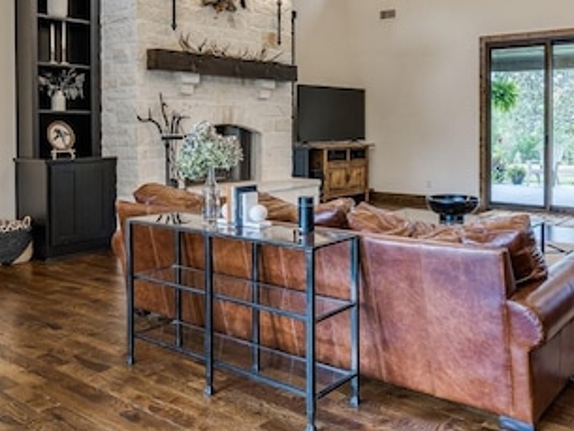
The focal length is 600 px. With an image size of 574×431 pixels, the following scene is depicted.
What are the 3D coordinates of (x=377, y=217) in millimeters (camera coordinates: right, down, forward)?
(441, 3, 2844)

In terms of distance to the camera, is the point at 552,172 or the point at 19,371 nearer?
the point at 19,371

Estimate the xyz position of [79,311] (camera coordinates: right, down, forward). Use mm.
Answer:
(-1360, 614, 4412)

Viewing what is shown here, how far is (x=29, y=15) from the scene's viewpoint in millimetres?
5816

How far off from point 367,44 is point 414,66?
3.12 feet

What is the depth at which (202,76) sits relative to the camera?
6.46 meters

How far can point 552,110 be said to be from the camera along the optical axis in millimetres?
7436

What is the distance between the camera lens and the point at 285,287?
296cm

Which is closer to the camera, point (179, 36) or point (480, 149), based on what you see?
point (179, 36)

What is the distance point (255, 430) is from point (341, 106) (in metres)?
6.73

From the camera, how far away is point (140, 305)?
13.7 ft

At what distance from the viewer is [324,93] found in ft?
28.1

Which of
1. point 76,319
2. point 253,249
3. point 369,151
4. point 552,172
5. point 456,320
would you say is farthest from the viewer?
point 369,151

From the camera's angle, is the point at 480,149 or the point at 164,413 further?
the point at 480,149

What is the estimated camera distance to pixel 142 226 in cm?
374

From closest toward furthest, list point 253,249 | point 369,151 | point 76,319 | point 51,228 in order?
point 253,249
point 76,319
point 51,228
point 369,151

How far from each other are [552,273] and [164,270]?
219cm

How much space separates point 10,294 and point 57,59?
248cm

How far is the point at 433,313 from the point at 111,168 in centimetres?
444

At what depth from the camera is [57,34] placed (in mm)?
6168

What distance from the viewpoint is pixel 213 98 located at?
663 cm

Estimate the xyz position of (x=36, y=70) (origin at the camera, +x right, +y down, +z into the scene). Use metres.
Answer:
(-2.33, -1.41, 5.93)

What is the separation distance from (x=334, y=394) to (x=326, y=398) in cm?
4
